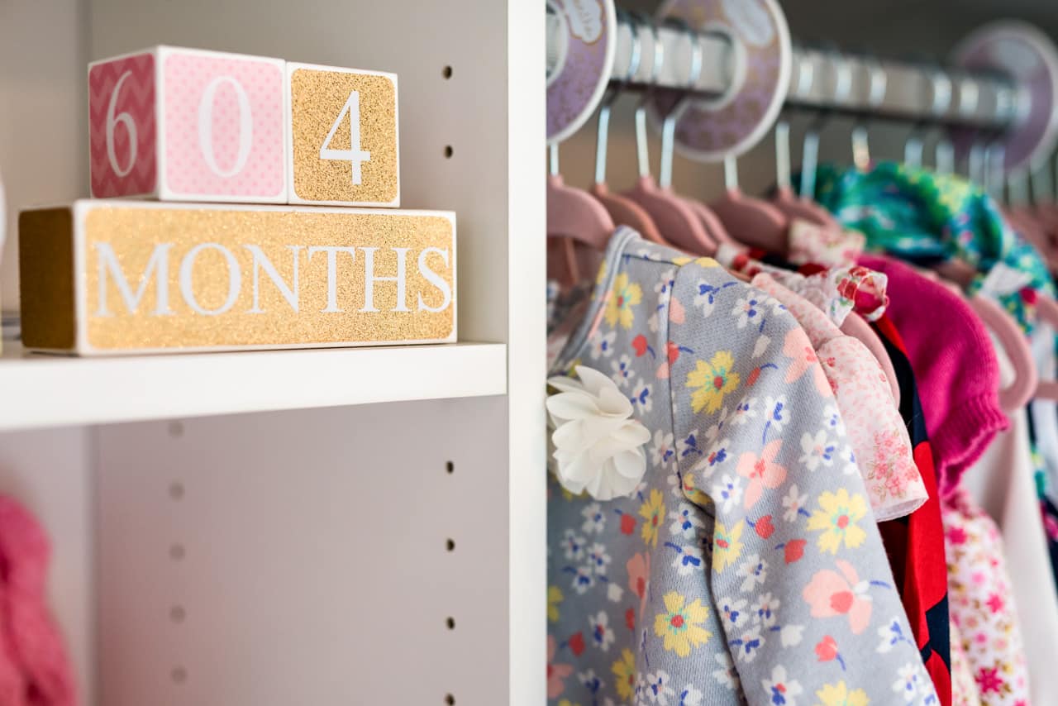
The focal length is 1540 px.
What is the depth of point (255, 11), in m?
0.574
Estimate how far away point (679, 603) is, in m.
0.521
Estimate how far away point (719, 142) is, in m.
0.712
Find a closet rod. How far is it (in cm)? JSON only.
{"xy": [822, 80], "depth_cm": 74.4}
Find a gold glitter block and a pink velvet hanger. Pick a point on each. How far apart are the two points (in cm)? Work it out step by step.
Gold glitter block: pixel (231, 276), depth ≈ 46.4 cm
Pink velvet hanger: pixel (658, 197), depth ≈ 66.4 cm
Gap in the image plane ≈ 15.2 cm
Depth gap = 66.4 − 46.4 = 20.0 cm
Total distance = √(gap in the image plane² + depth gap²) = √(15.2² + 20.0²) = 25.1 cm
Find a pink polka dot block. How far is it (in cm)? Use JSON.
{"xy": [188, 127], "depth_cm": 46.0}
